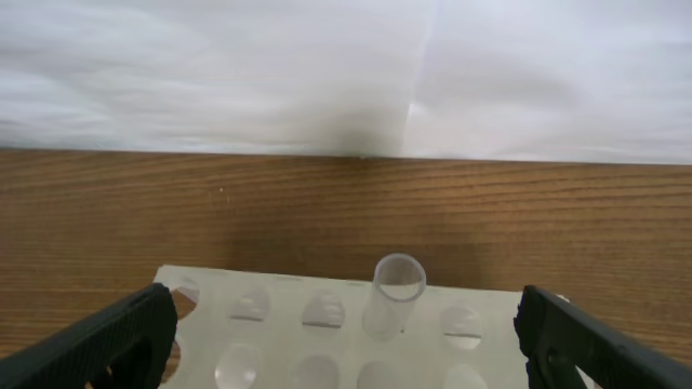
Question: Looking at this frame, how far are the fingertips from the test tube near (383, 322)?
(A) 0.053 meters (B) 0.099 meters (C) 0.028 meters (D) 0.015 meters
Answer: (A) 0.053 meters

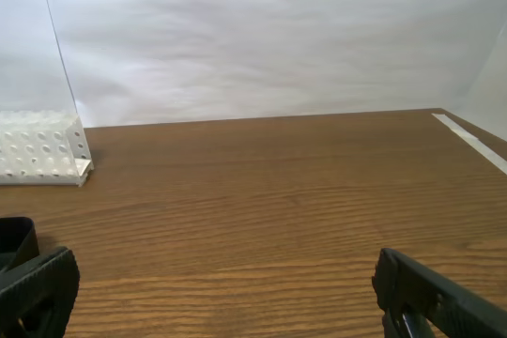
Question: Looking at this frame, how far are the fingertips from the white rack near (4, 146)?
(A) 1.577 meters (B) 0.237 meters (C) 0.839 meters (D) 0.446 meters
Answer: (D) 0.446 meters

